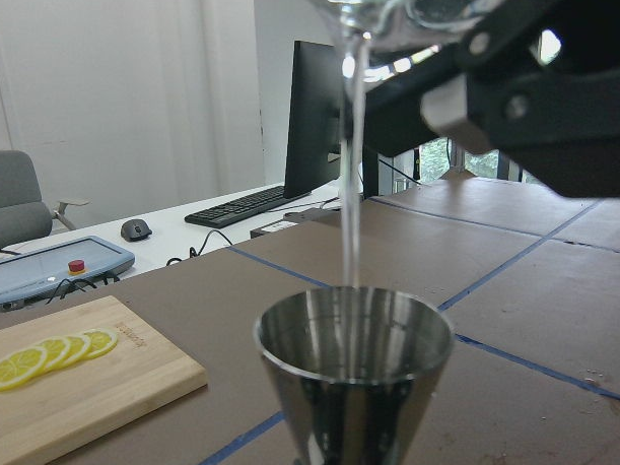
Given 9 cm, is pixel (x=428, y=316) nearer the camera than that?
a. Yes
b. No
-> b
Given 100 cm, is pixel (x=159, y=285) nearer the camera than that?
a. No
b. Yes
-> b
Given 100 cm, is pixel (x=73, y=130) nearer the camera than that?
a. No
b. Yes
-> a
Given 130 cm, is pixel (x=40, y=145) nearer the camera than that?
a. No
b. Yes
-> a
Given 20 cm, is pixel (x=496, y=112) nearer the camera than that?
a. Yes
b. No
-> a
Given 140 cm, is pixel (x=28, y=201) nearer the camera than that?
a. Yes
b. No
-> b
